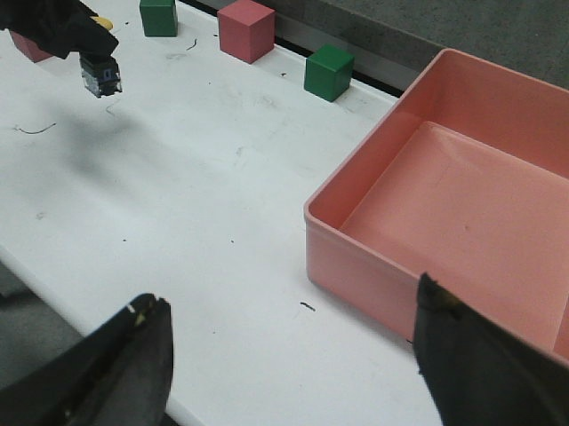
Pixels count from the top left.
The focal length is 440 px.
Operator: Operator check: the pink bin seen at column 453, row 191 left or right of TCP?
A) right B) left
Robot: A) right
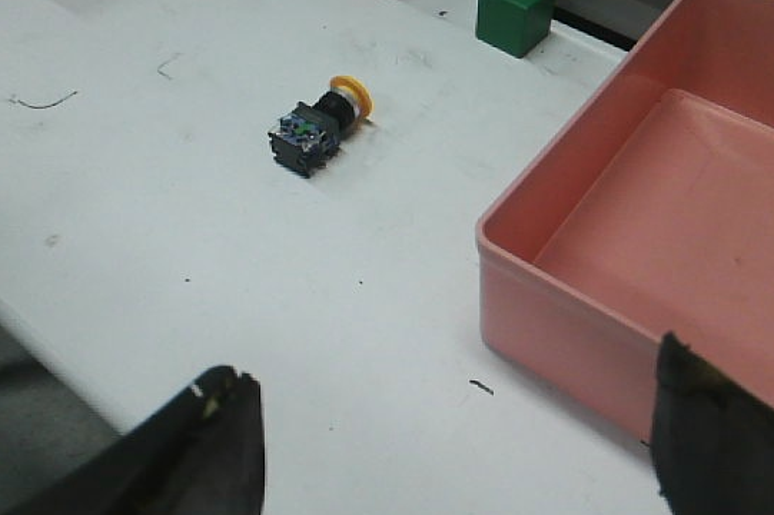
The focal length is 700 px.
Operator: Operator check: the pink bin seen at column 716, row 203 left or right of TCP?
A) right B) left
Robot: A) right
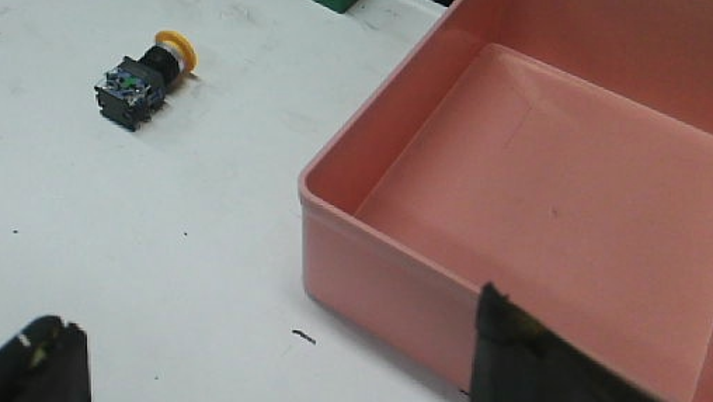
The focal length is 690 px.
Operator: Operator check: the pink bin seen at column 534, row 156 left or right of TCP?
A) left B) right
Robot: B) right
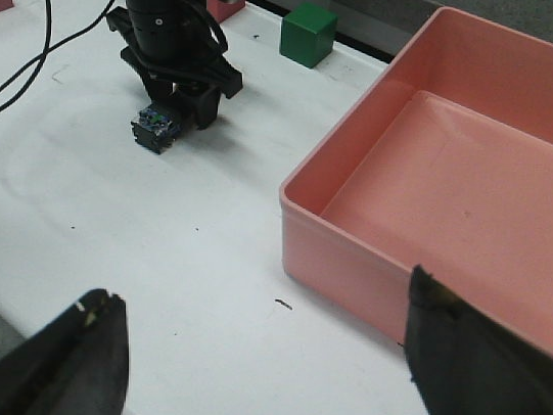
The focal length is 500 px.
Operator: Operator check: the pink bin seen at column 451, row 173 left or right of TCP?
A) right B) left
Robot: A) right
